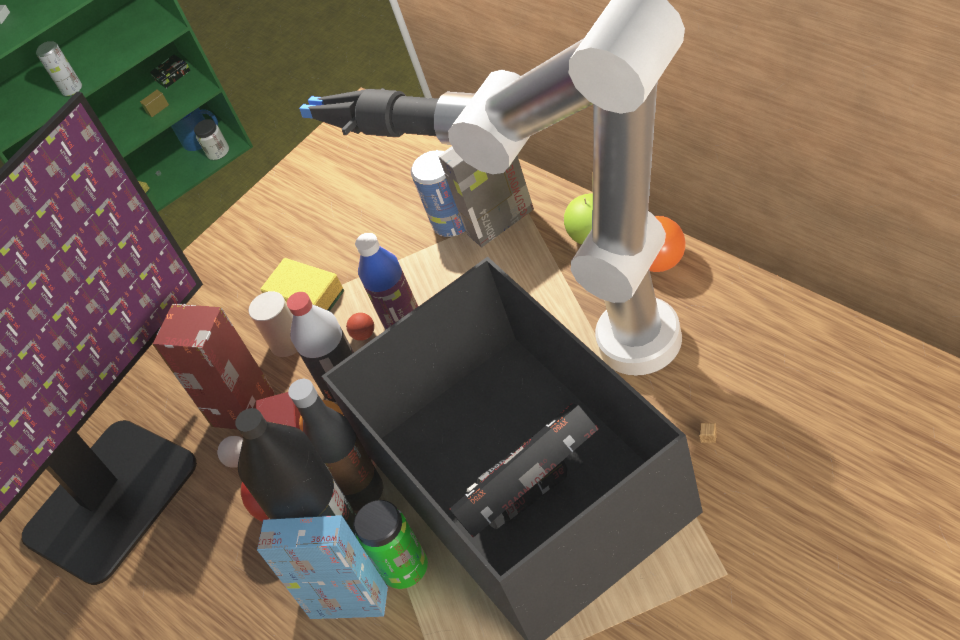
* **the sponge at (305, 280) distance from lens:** 6.3 ft
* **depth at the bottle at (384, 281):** 5.8 ft
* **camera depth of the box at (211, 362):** 5.5 ft
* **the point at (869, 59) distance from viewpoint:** 5.1 ft
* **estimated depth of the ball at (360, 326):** 6.0 ft
